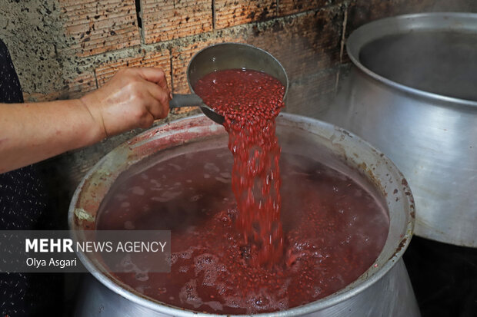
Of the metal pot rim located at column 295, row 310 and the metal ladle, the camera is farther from the metal ladle.
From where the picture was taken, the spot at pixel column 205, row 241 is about 124 centimetres away.
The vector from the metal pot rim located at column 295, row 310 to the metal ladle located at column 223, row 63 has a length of 54 centimetres.
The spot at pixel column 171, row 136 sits 143 centimetres from the camera.
